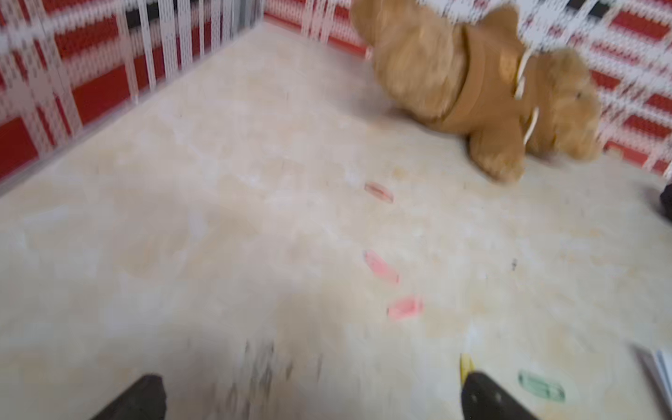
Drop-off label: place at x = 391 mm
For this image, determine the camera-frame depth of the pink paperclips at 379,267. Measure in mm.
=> 232
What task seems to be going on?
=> The gripper seems to be picking up or sorting small colourful items scattered on a table.
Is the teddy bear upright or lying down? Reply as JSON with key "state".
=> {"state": "lying down"}
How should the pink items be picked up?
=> Gently, one at a time, with fingertips.
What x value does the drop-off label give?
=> The drop-off label gives an x value of 391 mm.
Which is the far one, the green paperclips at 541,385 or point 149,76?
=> point 149,76
